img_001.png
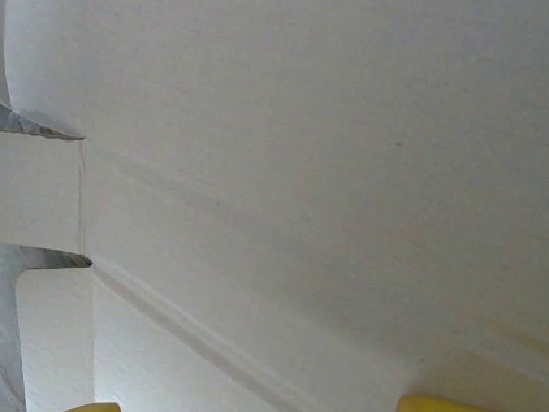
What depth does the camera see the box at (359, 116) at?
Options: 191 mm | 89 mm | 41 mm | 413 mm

89 mm

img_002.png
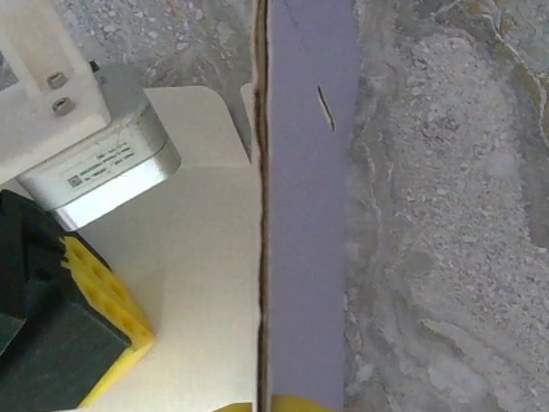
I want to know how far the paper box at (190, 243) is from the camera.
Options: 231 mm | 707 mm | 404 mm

231 mm

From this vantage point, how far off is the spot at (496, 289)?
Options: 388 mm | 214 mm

214 mm

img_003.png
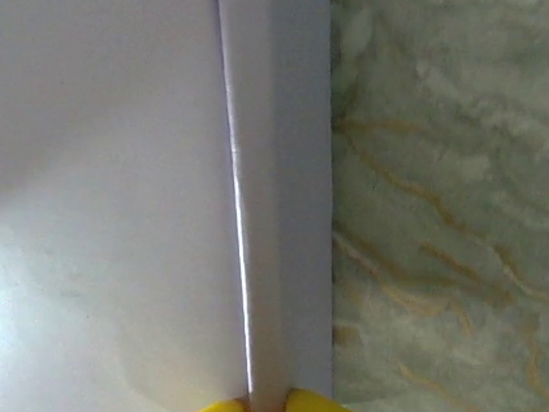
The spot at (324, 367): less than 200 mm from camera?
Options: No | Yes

Yes

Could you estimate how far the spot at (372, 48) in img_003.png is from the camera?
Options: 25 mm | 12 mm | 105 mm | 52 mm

105 mm

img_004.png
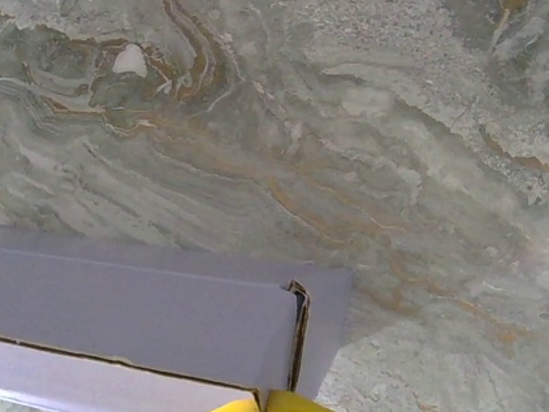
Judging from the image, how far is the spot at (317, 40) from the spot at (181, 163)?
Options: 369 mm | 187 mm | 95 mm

95 mm

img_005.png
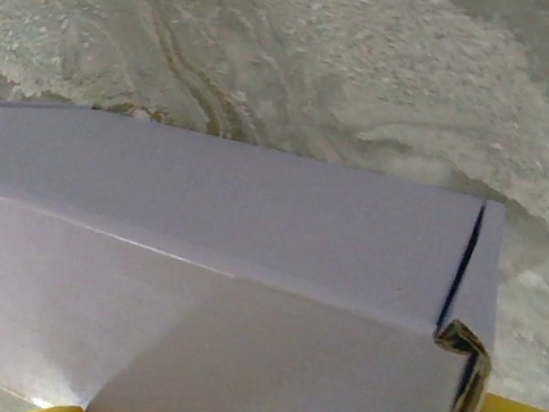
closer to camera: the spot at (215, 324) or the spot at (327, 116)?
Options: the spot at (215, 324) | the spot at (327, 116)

the spot at (215, 324)

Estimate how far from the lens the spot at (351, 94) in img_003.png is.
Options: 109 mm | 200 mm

109 mm

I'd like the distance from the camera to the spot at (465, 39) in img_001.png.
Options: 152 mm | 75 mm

75 mm

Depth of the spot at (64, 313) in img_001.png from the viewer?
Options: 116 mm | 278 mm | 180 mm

180 mm

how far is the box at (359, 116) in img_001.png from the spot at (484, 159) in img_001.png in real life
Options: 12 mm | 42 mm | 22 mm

22 mm

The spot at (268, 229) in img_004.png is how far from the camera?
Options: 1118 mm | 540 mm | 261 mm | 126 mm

261 mm

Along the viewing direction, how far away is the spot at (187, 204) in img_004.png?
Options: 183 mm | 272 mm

272 mm

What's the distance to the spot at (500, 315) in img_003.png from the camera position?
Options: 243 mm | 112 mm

112 mm

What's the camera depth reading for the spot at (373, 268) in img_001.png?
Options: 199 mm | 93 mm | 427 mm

93 mm

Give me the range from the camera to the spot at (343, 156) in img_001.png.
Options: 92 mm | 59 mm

92 mm

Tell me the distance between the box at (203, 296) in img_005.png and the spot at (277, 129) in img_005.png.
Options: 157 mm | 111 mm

157 mm

